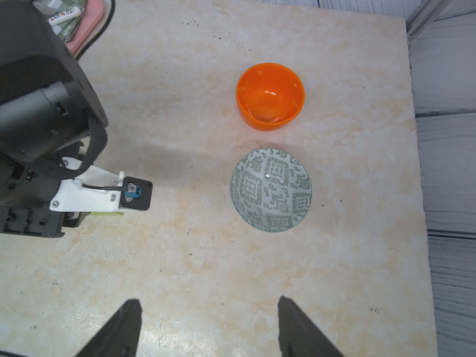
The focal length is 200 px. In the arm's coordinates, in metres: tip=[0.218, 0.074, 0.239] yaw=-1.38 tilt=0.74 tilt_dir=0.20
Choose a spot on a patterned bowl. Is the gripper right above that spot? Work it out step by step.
Patterned bowl: pixel (270, 184)
Spot straight below the gripper: (213, 266)
Error right in the image ≈ 0.091 m
Error up in the image ≈ 0.117 m
Image right, in the arm's axes = (cos(yaw), sin(yaw)) = (cos(-1.38), sin(-1.38)) = (0.190, -0.982)
Image up, in the arm's axes = (-sin(yaw), cos(yaw)) = (0.982, 0.190)
Move = error right * image right + error up * image up = 0.091 * (0.190, -0.982) + 0.117 * (0.982, 0.190) = (0.132, -0.067) m
Target = tip + move = (0.218, 0.074) + (0.132, -0.067) = (0.350, 0.007) m
Length of the move = sqrt(0.132^2 + (-0.067)^2) = 0.148 m
Lined up (within 0.02 m)? 0.148 >= 0.02, so no
